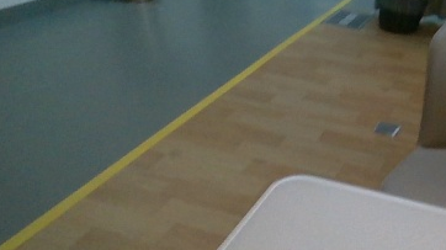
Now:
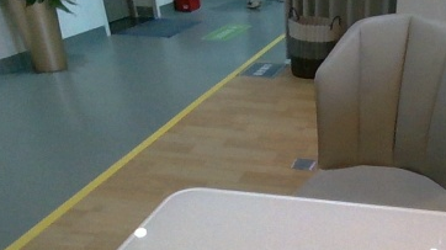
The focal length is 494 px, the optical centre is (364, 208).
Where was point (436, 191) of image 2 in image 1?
out of view
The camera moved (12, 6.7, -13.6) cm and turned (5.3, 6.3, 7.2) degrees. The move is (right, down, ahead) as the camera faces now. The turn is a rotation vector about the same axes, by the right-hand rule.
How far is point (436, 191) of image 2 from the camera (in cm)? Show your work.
In image 1: out of view, so can't triangulate
Depth ≈ 144.0 cm
